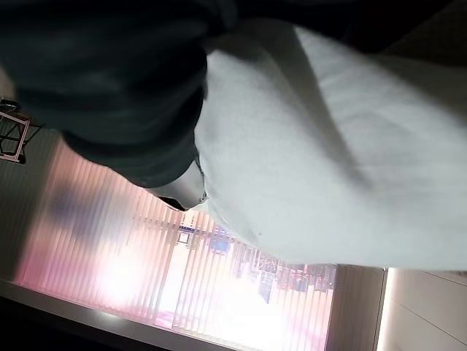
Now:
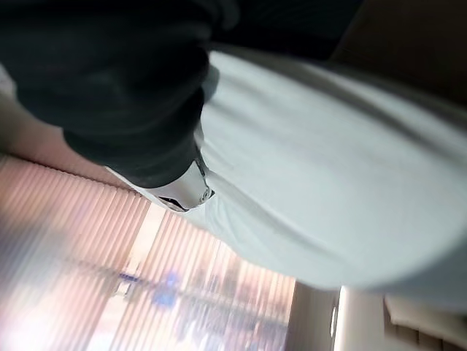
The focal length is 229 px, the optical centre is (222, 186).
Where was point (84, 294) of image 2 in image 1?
[153, 244]
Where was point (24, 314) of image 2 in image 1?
[110, 263]
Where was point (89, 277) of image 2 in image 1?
[154, 231]
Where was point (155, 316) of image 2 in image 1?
[214, 259]
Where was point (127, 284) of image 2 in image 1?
[186, 235]
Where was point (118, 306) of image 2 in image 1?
[182, 252]
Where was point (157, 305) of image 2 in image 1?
[214, 250]
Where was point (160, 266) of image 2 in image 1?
[211, 217]
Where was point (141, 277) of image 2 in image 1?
[197, 228]
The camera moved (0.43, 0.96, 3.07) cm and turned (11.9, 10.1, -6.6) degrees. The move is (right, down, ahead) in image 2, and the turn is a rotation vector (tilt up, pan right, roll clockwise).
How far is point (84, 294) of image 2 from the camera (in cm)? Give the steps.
Match in image 1: (153, 244)
Lens distortion: small
Without the rotation = (153, 244) rotated by (-11.9, -10.1, 6.6) degrees = (88, 293)
Shift in x = 88 − 84 = 4 px, too small to triangulate
Estimated depth ≈ 153.2 cm
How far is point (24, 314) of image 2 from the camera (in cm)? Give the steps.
Match in image 1: (110, 263)
Lens distortion: small
Without the rotation = (110, 263) rotated by (-11.9, -10.1, 6.6) degrees = (26, 315)
Shift in x = 26 − 24 = 2 px, too small to triangulate
Estimated depth ≈ 145.8 cm
